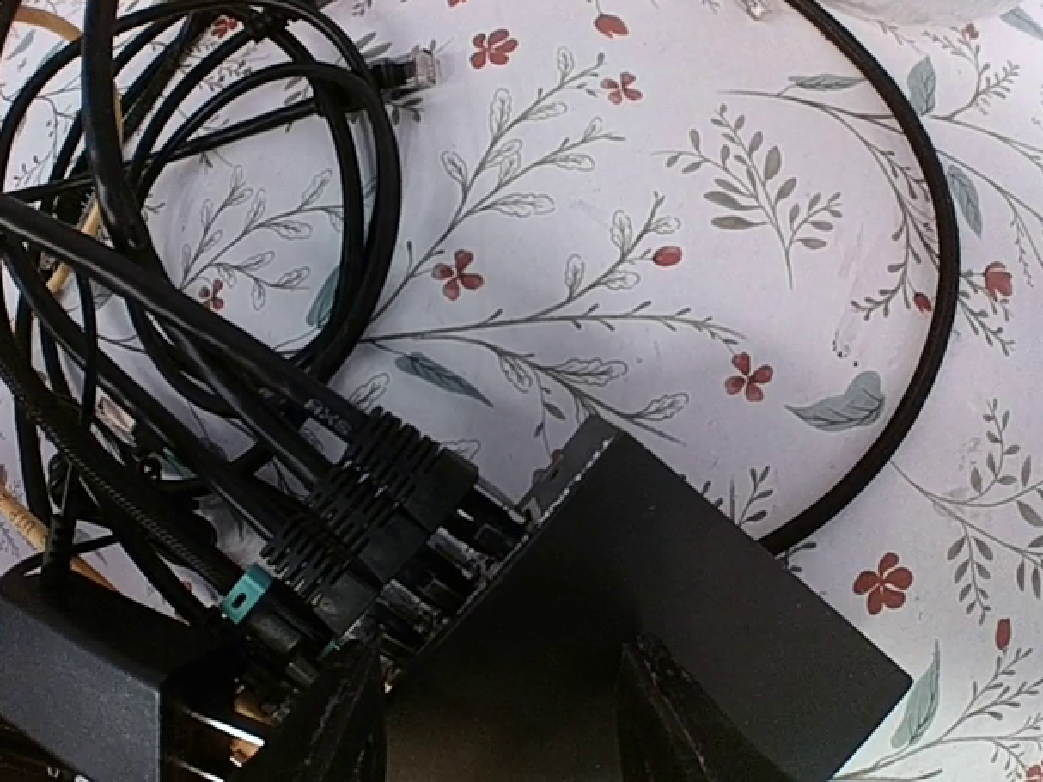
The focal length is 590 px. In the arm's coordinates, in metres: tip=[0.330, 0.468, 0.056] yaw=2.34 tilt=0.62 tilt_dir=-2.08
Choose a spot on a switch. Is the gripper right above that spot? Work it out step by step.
Switch: pixel (683, 593)
Going straight down, the gripper lands at: (504, 666)
Error right in the picture ≈ 0.032 m
Error up in the picture ≈ 0.013 m
Picture right, in the arm's axes = (cos(yaw), sin(yaw)) = (cos(2.34), sin(2.34)) = (-0.696, 0.718)
Picture up, in the arm's axes = (-sin(yaw), cos(yaw)) = (-0.718, -0.696)
Move = error right × picture right + error up × picture up = 0.032 × (-0.696, 0.718) + 0.013 × (-0.718, -0.696) = (-0.032, 0.014) m
New position = tip + move = (0.330, 0.468) + (-0.032, 0.014) = (0.298, 0.482) m
Distance to move = √((-0.032)² + 0.014²) = 0.035 m
Lined up (within 0.02 m)? 0.035 ≥ 0.02, so no
